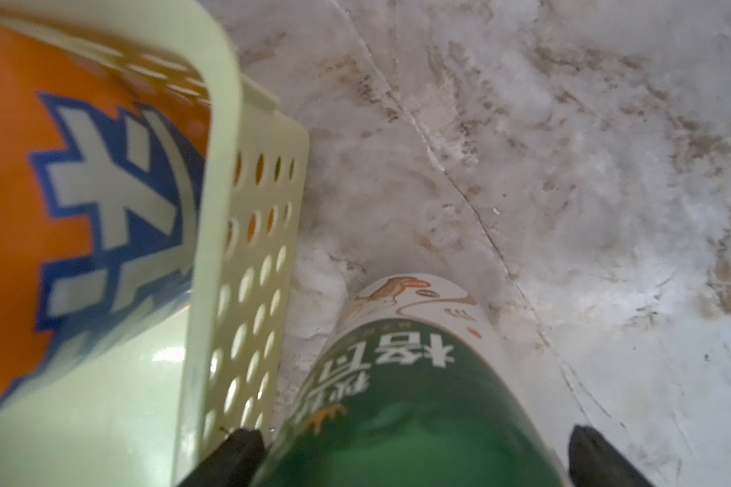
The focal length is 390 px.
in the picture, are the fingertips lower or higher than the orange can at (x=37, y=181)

lower

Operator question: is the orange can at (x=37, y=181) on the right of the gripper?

no

